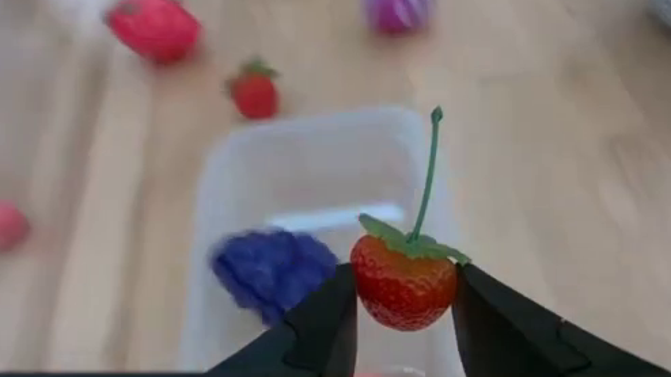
The direct distance between the strawberry at (404,282) and pixel (22,48) works out to 18.2 in.
Depth comparison of the strawberry at (404,282) and pixel (541,270): the farther is pixel (541,270).
Seen from the camera, pixel (239,35) lies further off than pixel (618,53) by about 3.2 in.
From the viewpoint of this photo, pixel (22,48) is 16.4 in away.
The estimated distance from pixel (541,270) to pixel (492,132) is 3.7 in.
